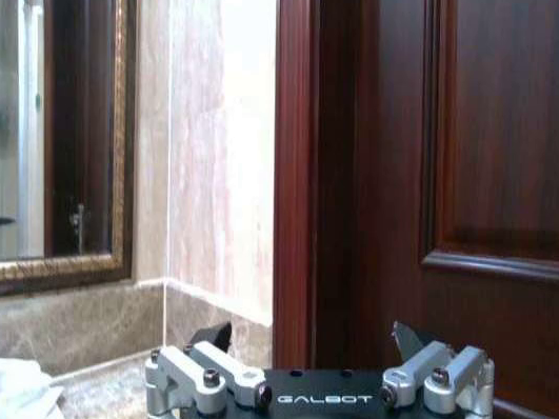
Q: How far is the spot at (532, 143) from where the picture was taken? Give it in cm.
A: Depth: 39.3 centimetres.
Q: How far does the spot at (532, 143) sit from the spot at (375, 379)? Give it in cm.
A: Just about 38.1 centimetres.
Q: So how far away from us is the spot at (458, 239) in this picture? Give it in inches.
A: 17.8 inches.
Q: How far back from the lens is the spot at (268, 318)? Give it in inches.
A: 22.2 inches, roughly.
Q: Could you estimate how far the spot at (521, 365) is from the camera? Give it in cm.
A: Approximately 39.4 centimetres.
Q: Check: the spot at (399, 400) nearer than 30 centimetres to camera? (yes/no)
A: yes
